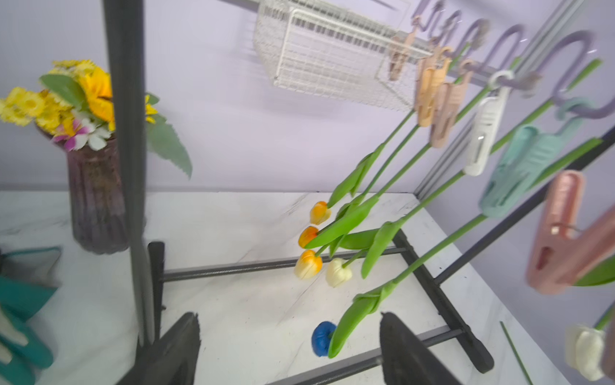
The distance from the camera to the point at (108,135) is 26.3 cm.
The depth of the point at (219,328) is 37.9 cm.
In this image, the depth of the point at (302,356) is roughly 39.8 cm.
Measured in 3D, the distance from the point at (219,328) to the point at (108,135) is 29.8 cm.
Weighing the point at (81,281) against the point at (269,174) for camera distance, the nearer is the point at (81,281).
